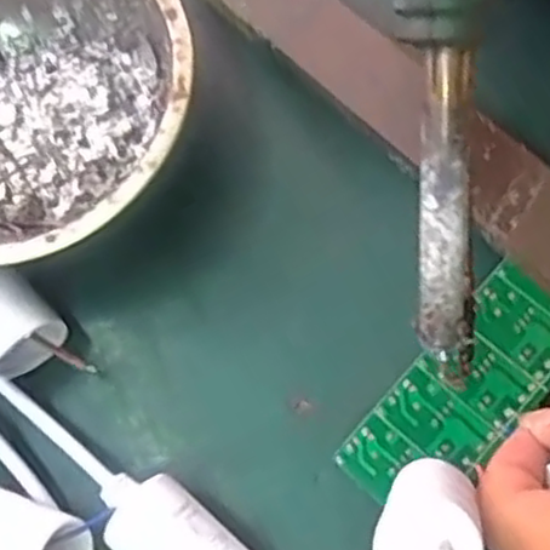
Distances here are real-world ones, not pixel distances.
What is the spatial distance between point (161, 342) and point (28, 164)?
0.270 feet

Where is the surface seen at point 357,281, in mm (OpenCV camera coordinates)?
(30, 2, 303)

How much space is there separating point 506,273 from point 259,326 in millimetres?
88

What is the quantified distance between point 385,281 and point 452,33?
0.11 m

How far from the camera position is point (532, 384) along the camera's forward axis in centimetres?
26.9

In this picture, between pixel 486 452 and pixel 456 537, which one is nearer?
pixel 456 537

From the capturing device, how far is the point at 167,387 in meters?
0.30

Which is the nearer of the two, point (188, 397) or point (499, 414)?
point (499, 414)

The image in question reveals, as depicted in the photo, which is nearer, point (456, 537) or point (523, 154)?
point (456, 537)

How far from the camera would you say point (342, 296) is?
30.3cm

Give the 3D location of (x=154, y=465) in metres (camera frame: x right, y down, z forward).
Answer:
(-0.041, 0.065, 0.298)

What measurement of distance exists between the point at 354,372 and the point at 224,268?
6.0cm

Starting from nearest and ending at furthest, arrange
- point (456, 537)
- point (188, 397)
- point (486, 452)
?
point (456, 537), point (486, 452), point (188, 397)

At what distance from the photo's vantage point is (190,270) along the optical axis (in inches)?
12.36

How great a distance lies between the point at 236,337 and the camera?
305 mm

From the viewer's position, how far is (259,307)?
30.7 cm

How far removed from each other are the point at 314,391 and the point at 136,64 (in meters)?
0.14

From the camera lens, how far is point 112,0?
33.1 centimetres

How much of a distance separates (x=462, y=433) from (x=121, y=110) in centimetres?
17.1

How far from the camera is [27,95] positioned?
328 millimetres

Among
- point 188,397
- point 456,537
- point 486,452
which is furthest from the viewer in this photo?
point 188,397

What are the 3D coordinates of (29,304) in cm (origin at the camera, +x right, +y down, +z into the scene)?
(-8.2, 1.0, 29.9)

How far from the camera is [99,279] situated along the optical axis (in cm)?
31.6
